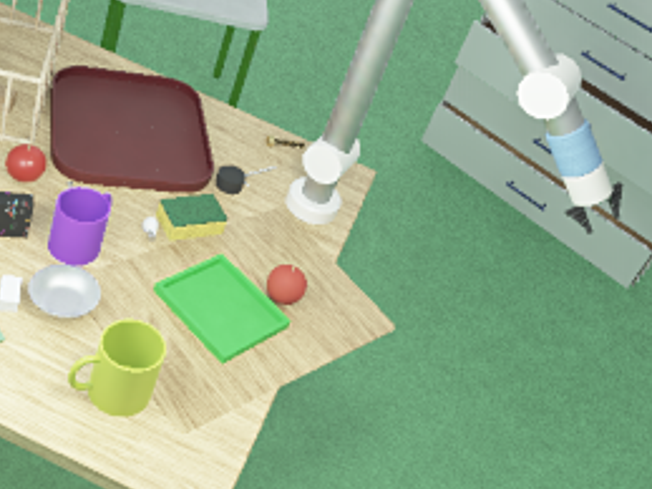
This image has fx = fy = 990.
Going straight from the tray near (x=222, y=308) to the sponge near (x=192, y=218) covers 0.17 m.
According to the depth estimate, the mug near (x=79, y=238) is 1.48 m from the camera.
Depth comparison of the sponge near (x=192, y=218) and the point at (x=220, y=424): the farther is the sponge near (x=192, y=218).
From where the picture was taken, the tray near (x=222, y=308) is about 1.55 m away.
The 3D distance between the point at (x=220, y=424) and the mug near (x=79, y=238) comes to 0.35 m.
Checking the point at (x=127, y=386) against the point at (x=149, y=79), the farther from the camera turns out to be the point at (x=149, y=79).
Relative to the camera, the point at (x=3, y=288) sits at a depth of 1.41 m.
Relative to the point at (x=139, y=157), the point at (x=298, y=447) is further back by 0.55 m.
